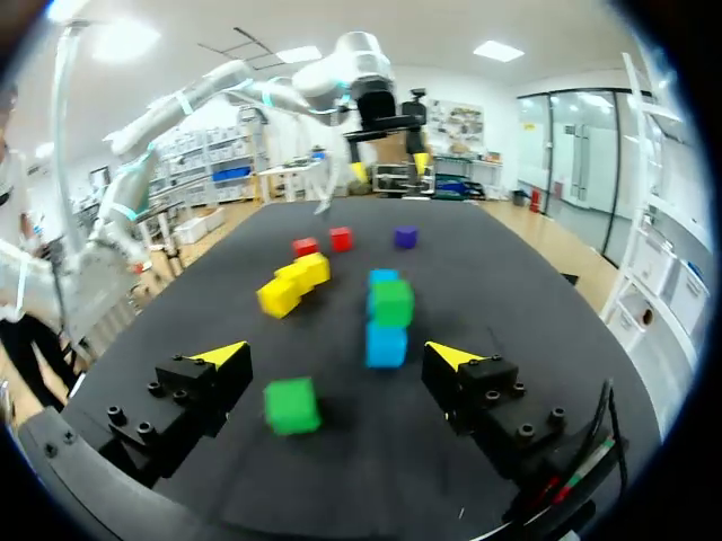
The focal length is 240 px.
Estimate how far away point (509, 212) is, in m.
3.12
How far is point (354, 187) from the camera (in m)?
4.10
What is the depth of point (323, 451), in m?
0.13
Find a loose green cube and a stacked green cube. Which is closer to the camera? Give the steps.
Loose green cube: pixel (292, 405), depth ≈ 13.3 cm
Stacked green cube: pixel (392, 302), depth ≈ 18.4 cm
Compare the depths: 13.3 < 18.4
Answer: loose green cube
